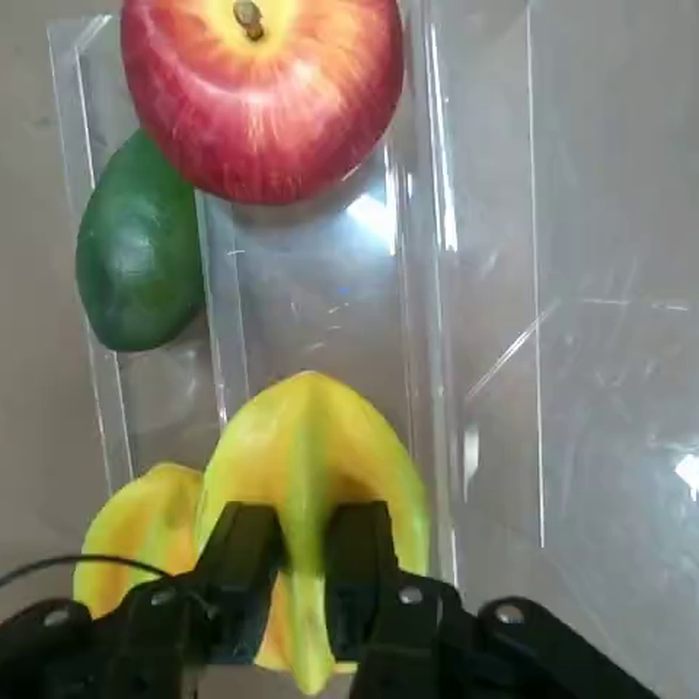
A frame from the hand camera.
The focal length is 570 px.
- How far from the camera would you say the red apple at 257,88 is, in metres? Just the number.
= 0.136
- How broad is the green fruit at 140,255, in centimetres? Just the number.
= 4.9
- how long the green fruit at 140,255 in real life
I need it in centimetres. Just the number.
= 8.6
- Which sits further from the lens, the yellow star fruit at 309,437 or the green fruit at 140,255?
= green fruit
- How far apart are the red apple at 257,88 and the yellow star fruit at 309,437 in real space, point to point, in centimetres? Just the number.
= 8.9
